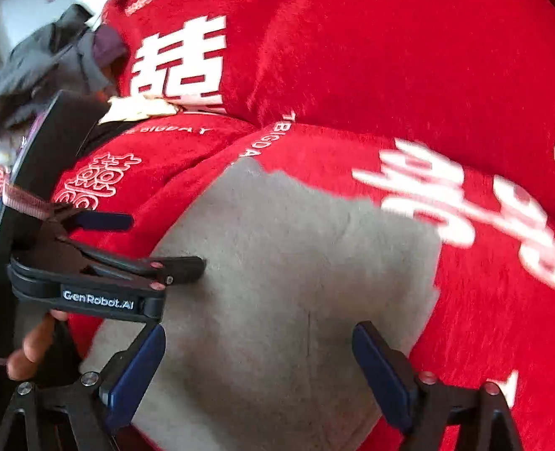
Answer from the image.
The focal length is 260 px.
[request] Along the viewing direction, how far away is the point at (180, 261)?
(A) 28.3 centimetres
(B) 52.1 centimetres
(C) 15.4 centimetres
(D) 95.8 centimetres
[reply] (C)
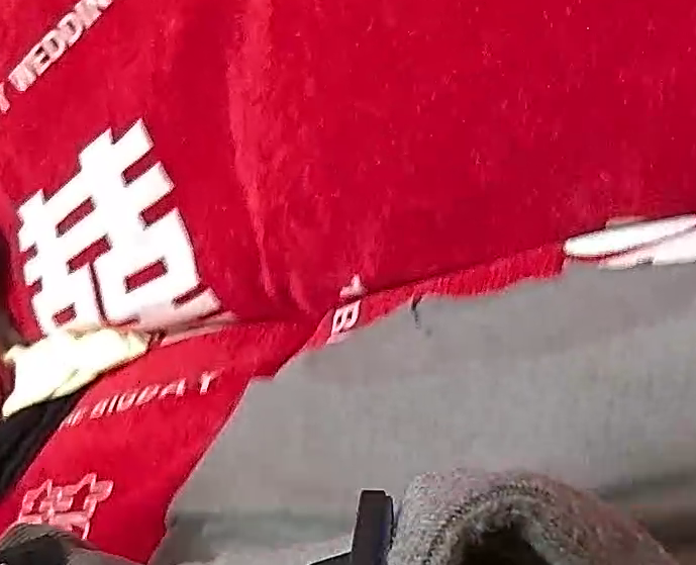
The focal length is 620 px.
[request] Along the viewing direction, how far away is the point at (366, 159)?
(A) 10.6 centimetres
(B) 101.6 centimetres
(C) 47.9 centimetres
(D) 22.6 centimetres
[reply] (C)
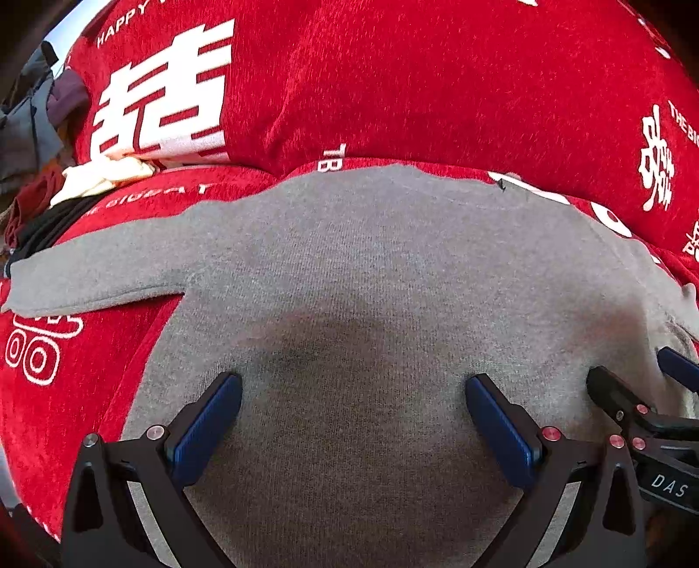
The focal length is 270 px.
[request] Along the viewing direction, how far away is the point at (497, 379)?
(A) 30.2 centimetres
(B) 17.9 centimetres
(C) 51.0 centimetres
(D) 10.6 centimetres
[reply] (D)
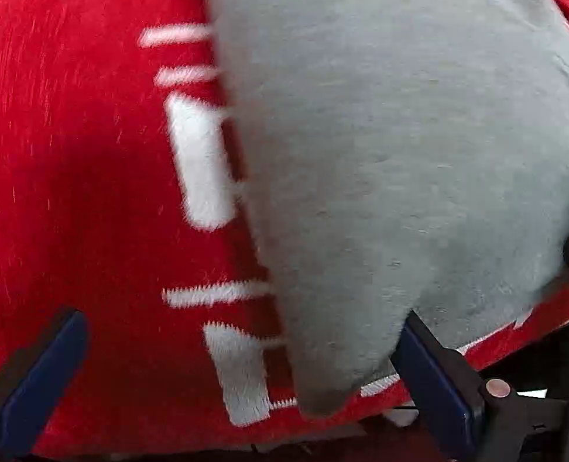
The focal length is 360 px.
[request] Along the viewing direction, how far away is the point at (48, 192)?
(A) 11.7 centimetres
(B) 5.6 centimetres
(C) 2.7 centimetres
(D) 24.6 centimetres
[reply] (A)
